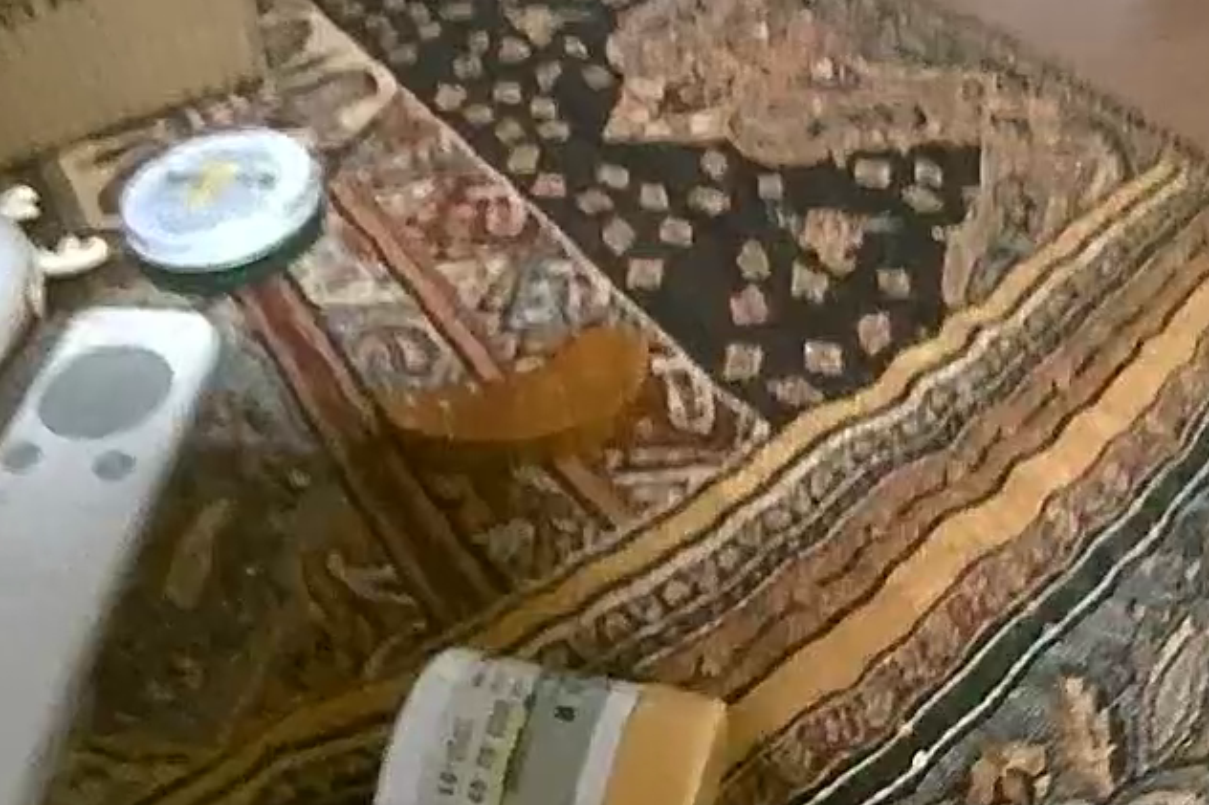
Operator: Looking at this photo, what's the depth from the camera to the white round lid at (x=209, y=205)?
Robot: 27.1 cm
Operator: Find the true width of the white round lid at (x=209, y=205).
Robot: 5.0 cm
